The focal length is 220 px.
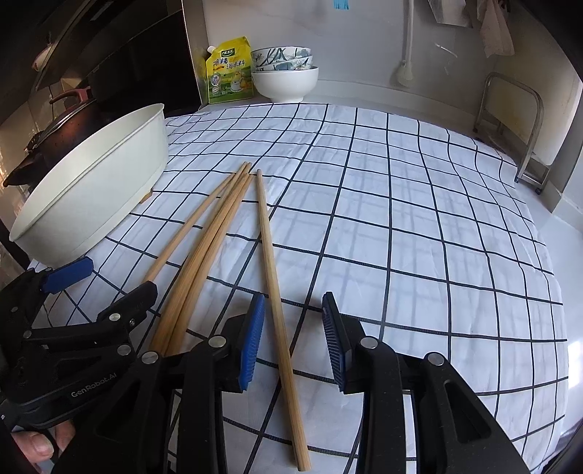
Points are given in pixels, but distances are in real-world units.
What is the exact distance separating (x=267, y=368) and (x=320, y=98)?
1.604 feet

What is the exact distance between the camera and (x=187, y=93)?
0.417 m

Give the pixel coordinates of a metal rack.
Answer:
(539, 123)

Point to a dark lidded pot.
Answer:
(62, 120)

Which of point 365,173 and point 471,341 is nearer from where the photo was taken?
point 471,341

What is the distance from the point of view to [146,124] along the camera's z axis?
16.5 cm

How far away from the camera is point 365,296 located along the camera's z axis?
0.425 ft

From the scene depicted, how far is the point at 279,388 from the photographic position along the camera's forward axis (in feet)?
0.326

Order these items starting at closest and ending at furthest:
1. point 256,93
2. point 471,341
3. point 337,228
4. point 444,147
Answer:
point 471,341
point 337,228
point 444,147
point 256,93

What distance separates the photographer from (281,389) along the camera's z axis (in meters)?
0.099

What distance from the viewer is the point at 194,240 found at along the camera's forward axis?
0.164 metres

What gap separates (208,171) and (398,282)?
0.711ft

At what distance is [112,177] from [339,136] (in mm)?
268

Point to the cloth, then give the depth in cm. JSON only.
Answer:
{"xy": [401, 219], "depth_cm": 16.8}

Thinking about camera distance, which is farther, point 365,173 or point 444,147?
point 444,147

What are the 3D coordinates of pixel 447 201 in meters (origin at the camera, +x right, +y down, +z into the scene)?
(0.153, -0.047, 0.180)

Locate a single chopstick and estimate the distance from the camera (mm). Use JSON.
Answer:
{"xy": [270, 255], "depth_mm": 150}

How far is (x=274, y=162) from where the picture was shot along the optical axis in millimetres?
226

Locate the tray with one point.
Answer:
(91, 190)

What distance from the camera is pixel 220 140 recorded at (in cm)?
28.4

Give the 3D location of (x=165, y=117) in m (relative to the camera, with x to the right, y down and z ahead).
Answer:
(-0.349, -0.362, 0.467)

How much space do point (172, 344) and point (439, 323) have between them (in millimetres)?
164
